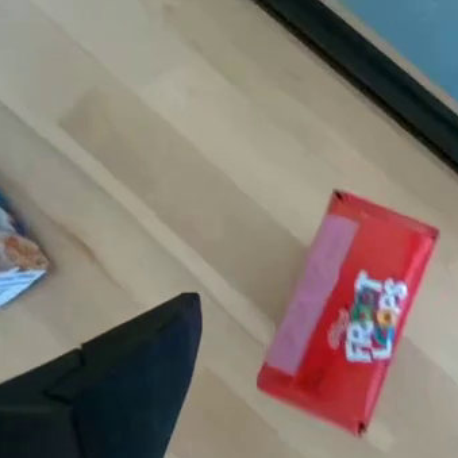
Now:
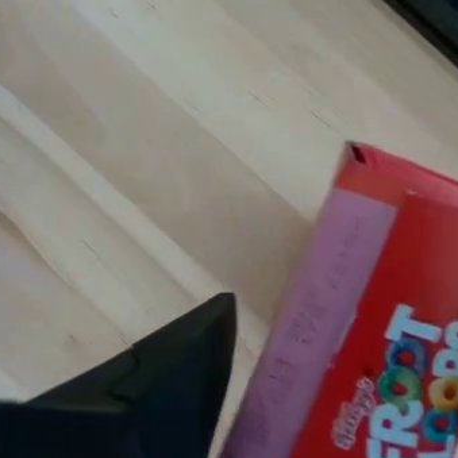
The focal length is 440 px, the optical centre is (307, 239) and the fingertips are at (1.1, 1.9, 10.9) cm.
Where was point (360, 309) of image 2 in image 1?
[340, 275]
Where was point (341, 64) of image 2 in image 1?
[333, 137]
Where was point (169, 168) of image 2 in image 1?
[204, 208]
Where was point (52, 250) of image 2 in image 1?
[116, 267]
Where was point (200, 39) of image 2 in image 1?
[232, 119]
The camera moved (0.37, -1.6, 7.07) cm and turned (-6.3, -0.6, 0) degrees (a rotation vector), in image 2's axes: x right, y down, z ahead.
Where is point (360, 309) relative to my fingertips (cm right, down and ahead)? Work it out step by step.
Match in image 1: (340, 275)
Lens distortion: small
Without the rotation = (340, 275) rotated by (6.3, 0.6, 0) degrees = (345, 227)
Parallax in y = 227 - 309 = -82 px
Pixels from centre = 227 - 239 = -12 px
Depth = (focal length * move down - pixels from centre * move ahead) / parallax = (440 * (-1.6) - (-12) * 7.07) / (-82) = (-704 - (-84.84)) / (-82) = -619.16 / (-82) = 7.6 cm
Right of the camera = (x - centre x) * depth / focal length = (360 - 307) * 7.6 / 440 = 0.9 cm
Down from the camera = (y - centre y) * depth / focal length = (309 - 239) * 7.6 / 440 = 1.2 cm
From the fingertips = (right, down, depth) - fingertips = (0.9, 1.2, 7.6) - (1.1, 1.9, 10.9) = (-0.2, -0.7, -3.3) cm
Between the fingers? maybe
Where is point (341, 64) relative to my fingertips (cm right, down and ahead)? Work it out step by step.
Match in image 1: (333, 137)
Lens distortion: small, but the point shifts too little to triangulate reliably
Depth by eye ≈ 20.2 cm
Right of the camera = (x - centre x) * depth / focal length = (341 - 307) * 20.2 / 440 = 1.6 cm
Down from the camera = (y - centre y) * depth / focal length = (64 - 239) * 20.2 / 440 = -8.0 cm
From the fingertips = (right, down, depth) - fingertips = (1.6, -8.0, 20.2) - (1.1, 1.9, 10.9) = (0.5, -9.9, 9.3) cm
Between the fingers? no
